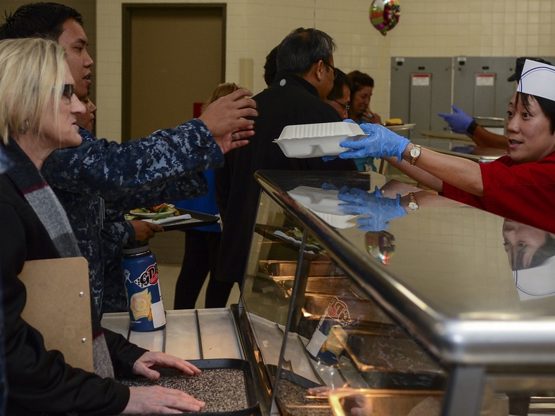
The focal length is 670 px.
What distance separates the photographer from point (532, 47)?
6.92m

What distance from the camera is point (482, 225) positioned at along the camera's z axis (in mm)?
1141

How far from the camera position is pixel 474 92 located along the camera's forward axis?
6.81m

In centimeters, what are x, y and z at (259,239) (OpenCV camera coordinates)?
(-5, 9, 192)

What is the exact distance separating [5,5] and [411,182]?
5816 millimetres

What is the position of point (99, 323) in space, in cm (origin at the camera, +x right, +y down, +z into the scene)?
(-39, 25, 148)

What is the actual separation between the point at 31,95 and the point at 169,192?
730 mm

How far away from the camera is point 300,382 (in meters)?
1.33

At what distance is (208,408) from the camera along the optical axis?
1.34 m

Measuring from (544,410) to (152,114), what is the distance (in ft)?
21.4

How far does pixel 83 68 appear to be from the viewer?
210cm

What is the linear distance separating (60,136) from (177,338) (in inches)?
26.8

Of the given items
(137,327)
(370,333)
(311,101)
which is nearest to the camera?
(370,333)

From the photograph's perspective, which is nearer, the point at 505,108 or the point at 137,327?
the point at 137,327

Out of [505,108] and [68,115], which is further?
[505,108]

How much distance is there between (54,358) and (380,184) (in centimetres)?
94

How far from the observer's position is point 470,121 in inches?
180

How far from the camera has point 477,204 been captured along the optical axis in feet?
7.29

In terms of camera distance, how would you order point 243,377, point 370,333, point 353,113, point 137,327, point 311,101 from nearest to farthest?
point 370,333 → point 243,377 → point 137,327 → point 311,101 → point 353,113

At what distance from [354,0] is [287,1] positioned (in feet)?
2.39

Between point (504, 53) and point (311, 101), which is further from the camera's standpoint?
point (504, 53)

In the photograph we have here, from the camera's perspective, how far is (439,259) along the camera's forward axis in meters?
0.85

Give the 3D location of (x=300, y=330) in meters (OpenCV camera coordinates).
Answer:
(0.05, 0.26, 1.41)
